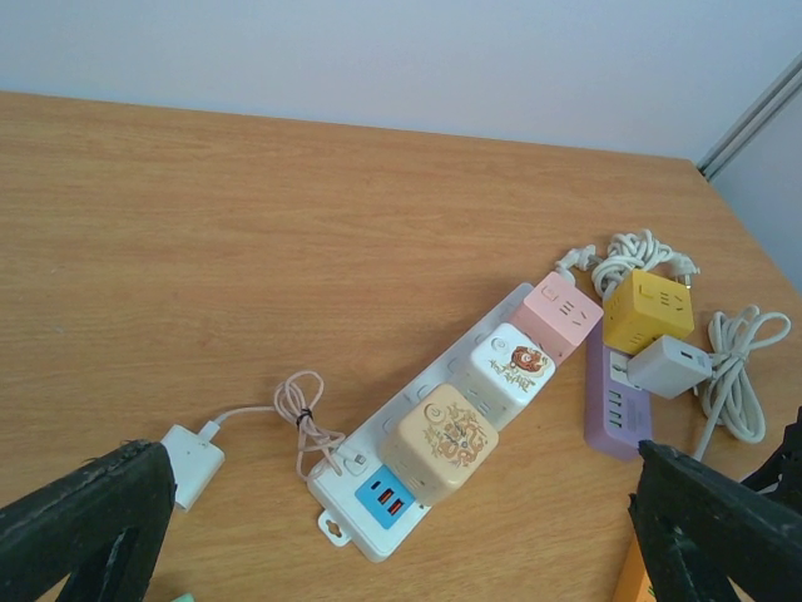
Query: Which side of the photo is the white plug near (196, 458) on, right or left?
Result: left
Query: Pushing the white plug from its right side in the image, would it travel toward the middle or the edge of the photo?
Result: the edge
